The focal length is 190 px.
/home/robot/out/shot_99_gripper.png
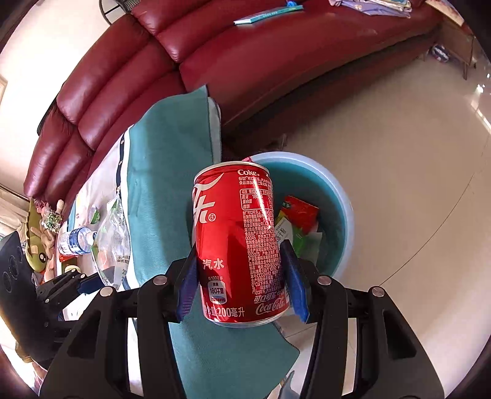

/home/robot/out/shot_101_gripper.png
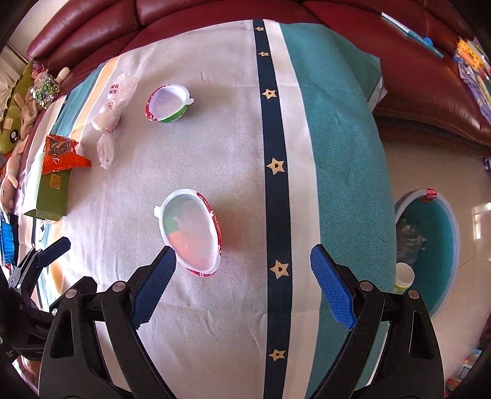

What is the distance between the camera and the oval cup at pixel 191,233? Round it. 16 cm, roughly.
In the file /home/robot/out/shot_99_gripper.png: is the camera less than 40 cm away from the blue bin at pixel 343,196 Yes.
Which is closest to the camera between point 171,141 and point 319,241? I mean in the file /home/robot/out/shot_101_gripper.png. The nearer one is point 319,241.
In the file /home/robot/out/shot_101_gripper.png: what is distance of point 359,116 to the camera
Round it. I'd estimate 16 cm.
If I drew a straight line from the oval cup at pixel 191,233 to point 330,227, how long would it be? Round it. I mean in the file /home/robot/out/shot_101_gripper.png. Roughly 12 cm in a straight line.
